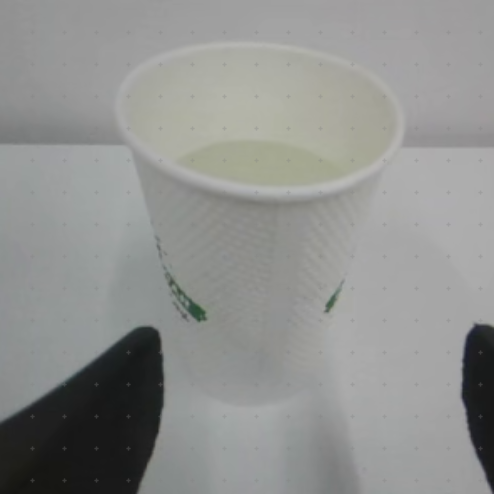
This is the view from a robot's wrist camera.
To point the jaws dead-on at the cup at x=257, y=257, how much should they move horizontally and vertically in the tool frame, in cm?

left by 1.3, then up by 2.3

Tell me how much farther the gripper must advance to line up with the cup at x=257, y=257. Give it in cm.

1.0

